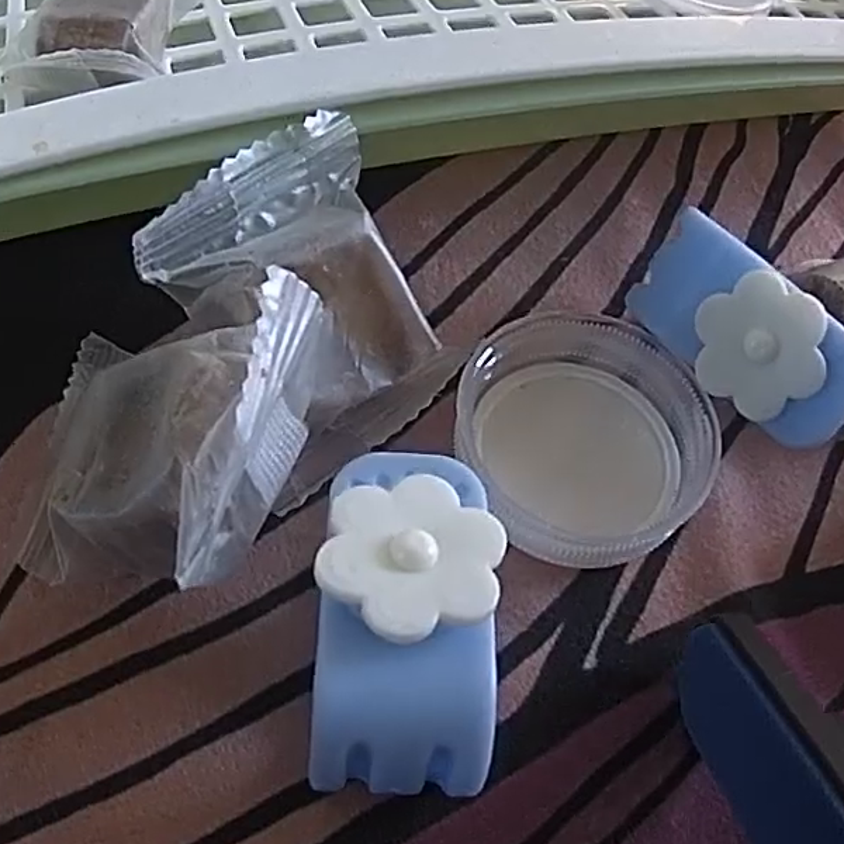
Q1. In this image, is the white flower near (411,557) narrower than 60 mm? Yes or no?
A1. yes

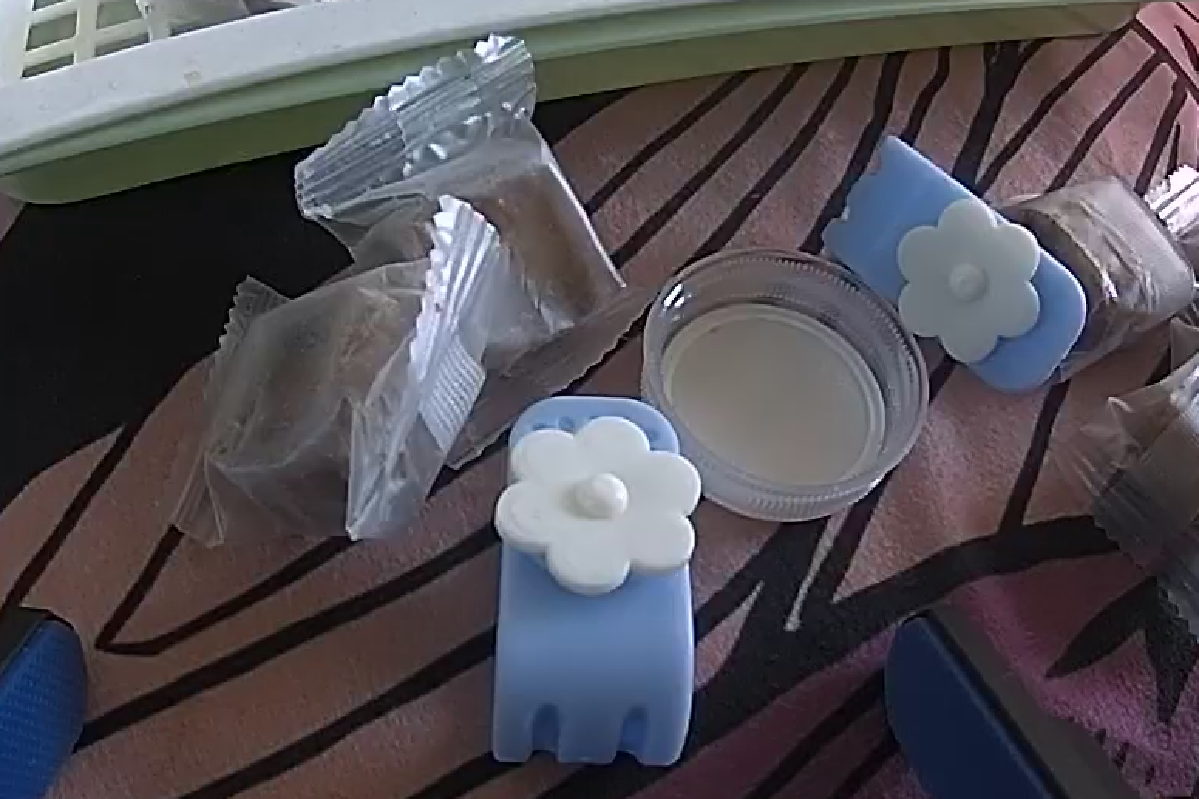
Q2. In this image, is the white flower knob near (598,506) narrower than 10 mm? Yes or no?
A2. no

